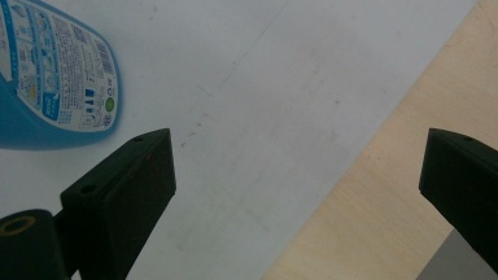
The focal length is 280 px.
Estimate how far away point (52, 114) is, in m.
0.152
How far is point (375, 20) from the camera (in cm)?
23.1
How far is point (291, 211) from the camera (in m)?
0.229
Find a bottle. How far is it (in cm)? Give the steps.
Location: (59, 93)
Edge pixels: (59, 11), (59, 147)
Span in the image = 147 - 11 = 136 px
Physical span: about 8.2 cm
Distance = focal length * physical span / span in the image = 280 * 8.2 / 136 = 16.9 cm
